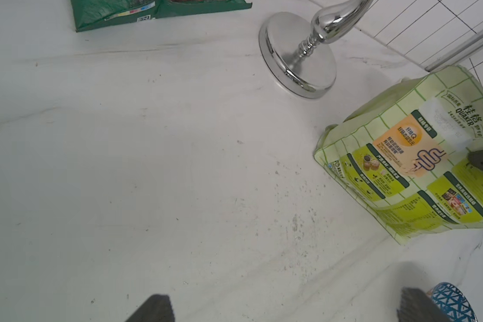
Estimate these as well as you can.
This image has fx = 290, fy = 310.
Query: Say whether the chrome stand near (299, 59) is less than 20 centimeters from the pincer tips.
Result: no
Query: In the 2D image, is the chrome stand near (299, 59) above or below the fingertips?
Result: above
